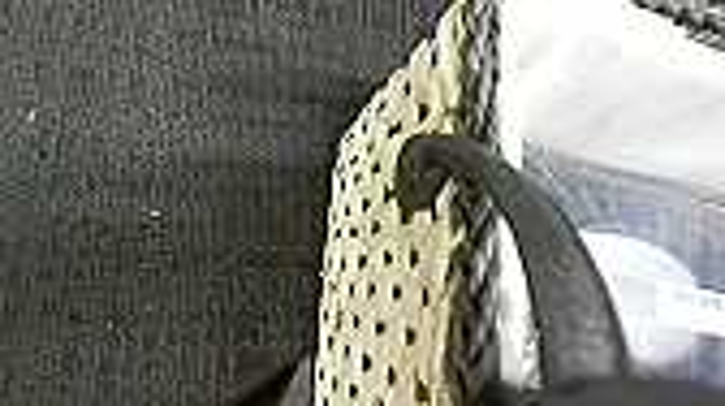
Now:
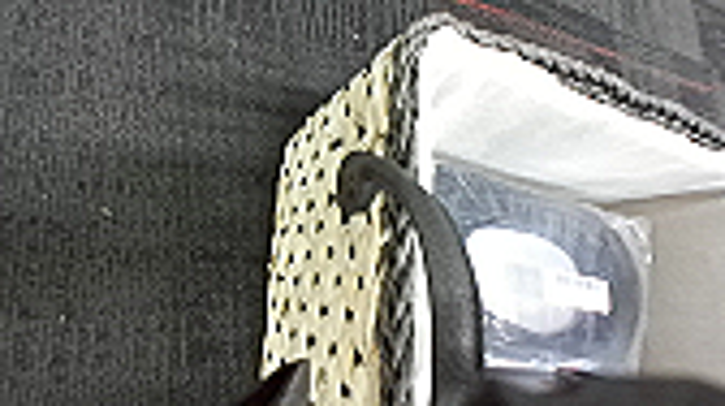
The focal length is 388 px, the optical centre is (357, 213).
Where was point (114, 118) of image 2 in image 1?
[165, 117]
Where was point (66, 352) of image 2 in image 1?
[114, 360]
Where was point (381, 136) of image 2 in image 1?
[451, 110]
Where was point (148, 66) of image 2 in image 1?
[200, 63]
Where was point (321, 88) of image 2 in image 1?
[379, 78]
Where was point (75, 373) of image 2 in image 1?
[123, 382]
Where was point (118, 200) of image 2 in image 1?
[167, 201]
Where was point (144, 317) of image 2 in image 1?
[191, 325]
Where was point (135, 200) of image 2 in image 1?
[184, 201]
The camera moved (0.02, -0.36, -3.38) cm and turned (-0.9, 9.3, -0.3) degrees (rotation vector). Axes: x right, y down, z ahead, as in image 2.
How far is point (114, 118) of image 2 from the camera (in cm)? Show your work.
Match in image 1: (165, 117)
Lens distortion: small
Corrected for the turn = (165, 117) rotated by (0.9, -9.3, 0.3) degrees = (78, 99)
Parallax in x = 78 - 114 = -36 px
Pixels from centre = 78 - 357 = -279 px
Depth = (focal length × move right - pixels from centre × move ahead) / parallax = (388 × 0.02 - (-279) × (-3.38)) / (-36) = (7.76 - 943.02) / (-36) = -935.26 / (-36) = 26.0 cm
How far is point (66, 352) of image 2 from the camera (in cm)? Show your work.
Match in image 1: (114, 360)
Lens distortion: small
Corrected for the turn = (114, 360) rotated by (0.9, -9.3, 0.3) degrees = (17, 370)
Parallax in x = 17 - 66 = -49 px
Pixels from centre = 17 - 357 = -340 px
Depth = (focal length × move right - pixels from centre × move ahead) / parallax = (388 × 0.02 - (-340) × (-3.38)) / (-49) = (7.76 - 1149.2) / (-49) = -1141.44 / (-49) = 23.3 cm
